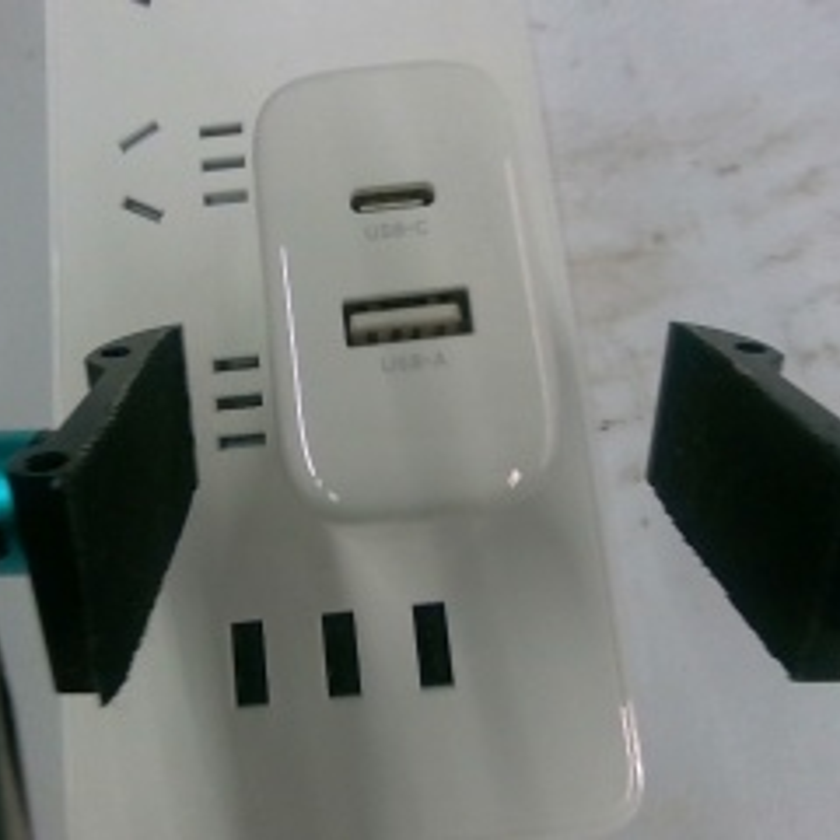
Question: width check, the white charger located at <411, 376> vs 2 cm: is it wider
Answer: Yes.

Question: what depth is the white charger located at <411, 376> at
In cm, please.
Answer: It's roughly 12.0 cm from the lens.

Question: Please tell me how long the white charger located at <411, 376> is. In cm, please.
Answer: My estimate is 7.6 cm.

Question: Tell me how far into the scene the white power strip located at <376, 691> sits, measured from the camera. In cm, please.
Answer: It's about 11.3 cm away.

